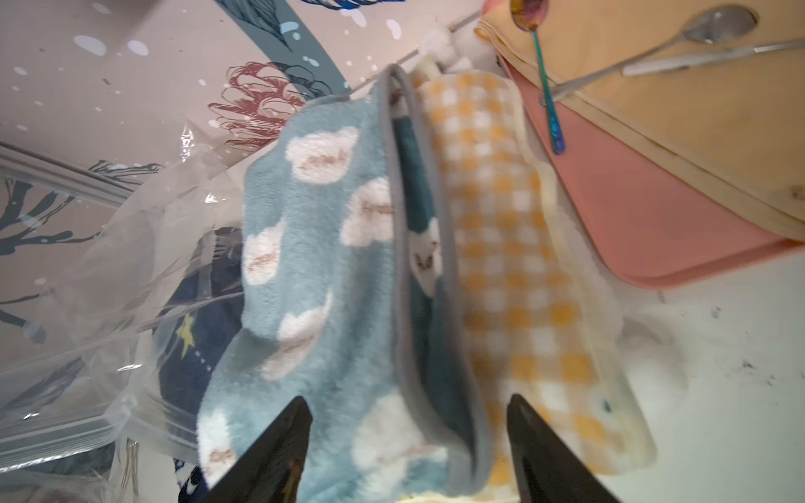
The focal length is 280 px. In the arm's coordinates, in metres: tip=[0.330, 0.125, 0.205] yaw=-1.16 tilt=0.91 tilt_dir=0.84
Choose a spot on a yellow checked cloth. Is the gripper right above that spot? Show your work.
Yellow checked cloth: pixel (501, 217)
Spot straight below the gripper: (452, 393)
Error right in the picture ≈ 0.025 m
Error up in the picture ≈ 0.102 m
Picture right, in the arm's axes = (cos(yaw), sin(yaw)) = (cos(-1.16), sin(-1.16)) = (0.399, -0.917)
Picture up, in the arm's axes = (-sin(yaw), cos(yaw)) = (0.917, 0.399)
Move = error right × picture right + error up × picture up = 0.025 × (0.399, -0.917) + 0.102 × (0.917, 0.399) = (0.104, 0.018) m
Target = tip + move = (0.330, 0.125) + (0.104, 0.018) = (0.434, 0.143) m
Length of the move = √(0.104² + 0.018²) = 0.106 m
Lined up (within 0.02 m)? 0.106 ≥ 0.02, so no
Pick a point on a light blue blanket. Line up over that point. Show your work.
Light blue blanket: pixel (314, 260)
Spot straight below the gripper: (452, 393)
Error right in the picture ≈ -0.101 m
Error up in the picture ≈ 0.076 m
Picture right, in the arm's axes = (cos(yaw), sin(yaw)) = (cos(-1.16), sin(-1.16)) = (0.399, -0.917)
Picture up, in the arm's axes = (-sin(yaw), cos(yaw)) = (0.917, 0.399)
Move = error right × picture right + error up × picture up = -0.101 × (0.399, -0.917) + 0.076 × (0.917, 0.399) = (0.029, 0.123) m
Target = tip + move = (0.330, 0.125) + (0.029, 0.123) = (0.359, 0.248) m
Length of the move = √(0.029² + 0.123²) = 0.126 m
Lined up already (within 0.02 m)? 0.126 ≥ 0.02, so no
